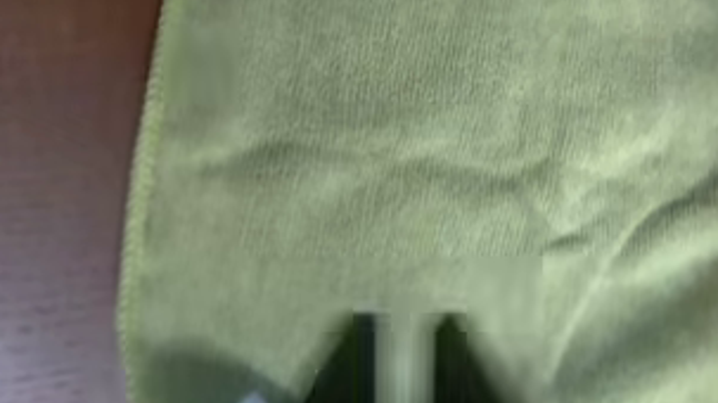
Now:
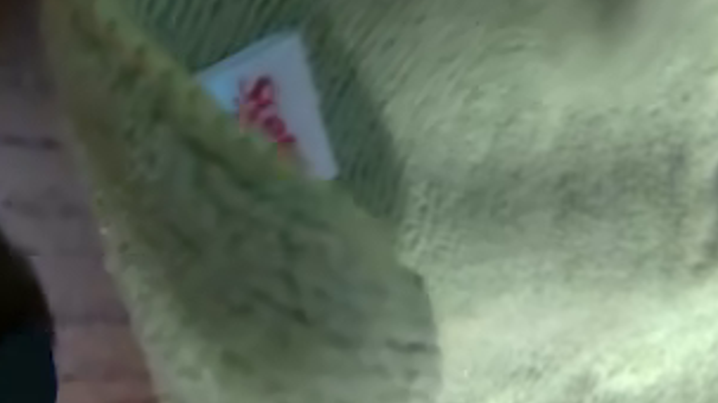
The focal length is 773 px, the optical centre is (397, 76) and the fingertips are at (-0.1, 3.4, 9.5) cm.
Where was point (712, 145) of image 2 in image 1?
[546, 361]
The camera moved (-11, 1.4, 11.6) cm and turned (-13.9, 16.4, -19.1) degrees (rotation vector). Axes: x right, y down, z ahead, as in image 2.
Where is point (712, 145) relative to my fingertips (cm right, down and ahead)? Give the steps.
Match in image 1: (546, 361)
Lens distortion: small
Without the rotation = (546, 361) rotated by (13.9, -16.4, 19.1) degrees = (258, 159)
Parallax in x = 258 - 712 = -454 px
Pixels from centre = 258 - 397 = -139 px
Depth = (focal length * move right - pixels from centre * move ahead) / parallax = (773 * (-11) - (-139) * 11.6) / (-454) = (-8503 - (-1612.4)) / (-454) = -6890.6 / (-454) = 15.2 cm
Right of the camera = (x - centre x) * depth / focal length = (712 - 397) * 15.2 / 773 = 6.2 cm
Down from the camera = (y - centre y) * depth / focal length = (145 - 76) * 15.2 / 773 = 1.4 cm
From the fingertips = (right, down, depth) - fingertips = (6.2, 1.4, 15.2) - (-0.1, 3.4, 9.5) = (6.3, -2.0, 5.7) cm
If I closed now, would that point be between the fingertips? no
